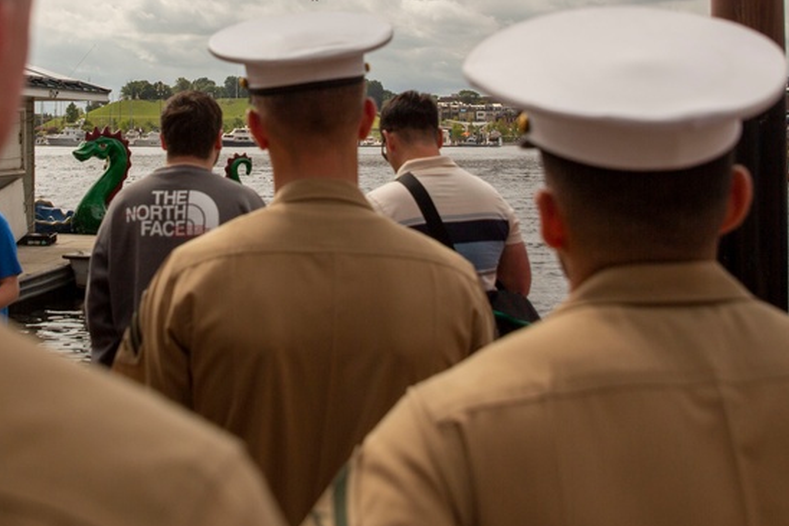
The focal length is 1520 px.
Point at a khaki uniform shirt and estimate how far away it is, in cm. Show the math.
Location: (303, 327)
Opposite edges: (118, 371), (478, 278)
Apparent size = sqrt((478 - 118)**2 + (371 - 278)**2) = 372 px
True size ~ 49.7 cm
Distance from the camera = focal length * true size / apparent size = 1520 * 49.7 / 372 = 203.1 cm
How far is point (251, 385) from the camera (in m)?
2.010
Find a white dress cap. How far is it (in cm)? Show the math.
Location: (631, 84)
Opposite edges: (467, 75), (783, 90)
Apparent size = sqrt((783 - 467)**2 + (90 - 75)**2) = 316 px
True size ~ 31.2 cm
Distance from the camera = focal length * true size / apparent size = 1520 * 31.2 / 316 = 150.1 cm
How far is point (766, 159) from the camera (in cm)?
273.6
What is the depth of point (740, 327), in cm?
144.6
